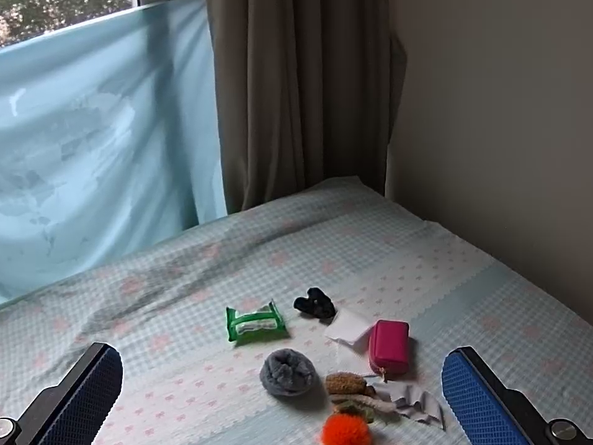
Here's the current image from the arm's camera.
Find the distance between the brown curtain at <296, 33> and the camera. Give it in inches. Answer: 37.1 in
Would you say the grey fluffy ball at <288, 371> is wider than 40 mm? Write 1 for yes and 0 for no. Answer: 1
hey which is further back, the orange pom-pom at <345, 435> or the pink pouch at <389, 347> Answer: the pink pouch
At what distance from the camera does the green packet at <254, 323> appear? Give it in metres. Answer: 0.701 m
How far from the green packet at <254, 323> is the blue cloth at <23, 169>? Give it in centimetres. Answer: 75.5 cm
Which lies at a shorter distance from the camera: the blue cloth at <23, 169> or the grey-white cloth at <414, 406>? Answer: the grey-white cloth
